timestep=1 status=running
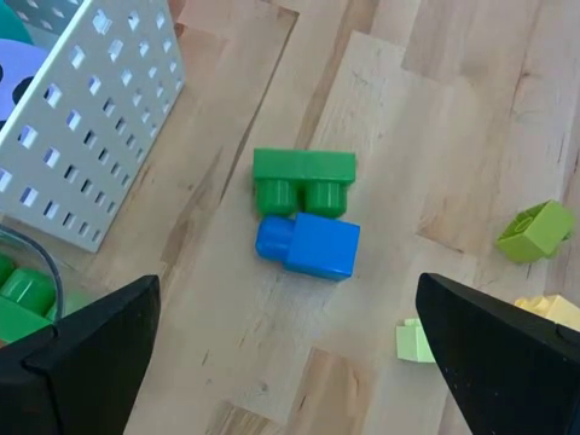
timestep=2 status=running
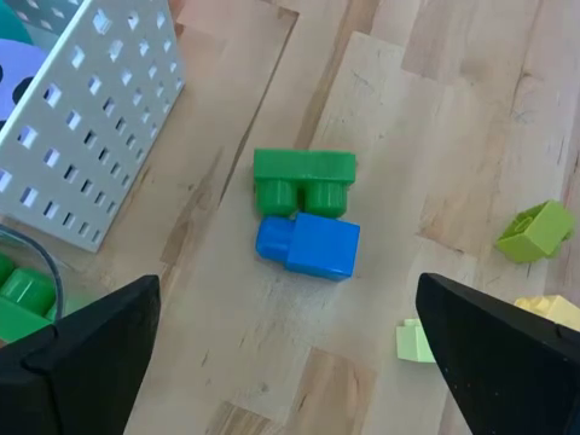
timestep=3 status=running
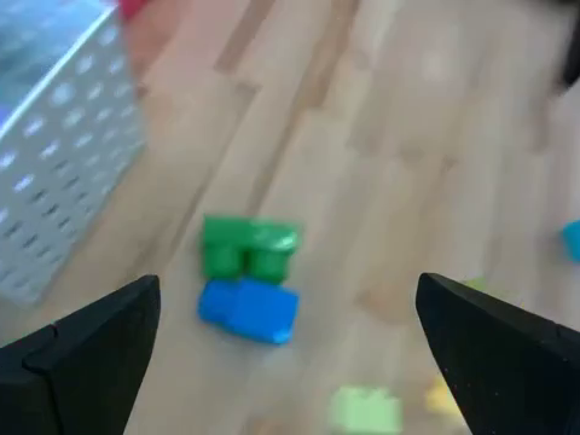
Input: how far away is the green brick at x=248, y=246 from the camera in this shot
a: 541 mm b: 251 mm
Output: b
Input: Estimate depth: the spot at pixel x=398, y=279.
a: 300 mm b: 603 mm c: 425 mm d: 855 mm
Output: a
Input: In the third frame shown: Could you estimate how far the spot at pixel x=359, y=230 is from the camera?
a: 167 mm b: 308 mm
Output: b
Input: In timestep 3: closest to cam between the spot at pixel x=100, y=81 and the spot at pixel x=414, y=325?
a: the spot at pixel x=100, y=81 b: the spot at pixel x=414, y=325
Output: a
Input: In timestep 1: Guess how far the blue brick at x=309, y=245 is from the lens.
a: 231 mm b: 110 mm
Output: a
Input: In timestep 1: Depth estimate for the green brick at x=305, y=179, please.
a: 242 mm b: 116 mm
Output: a
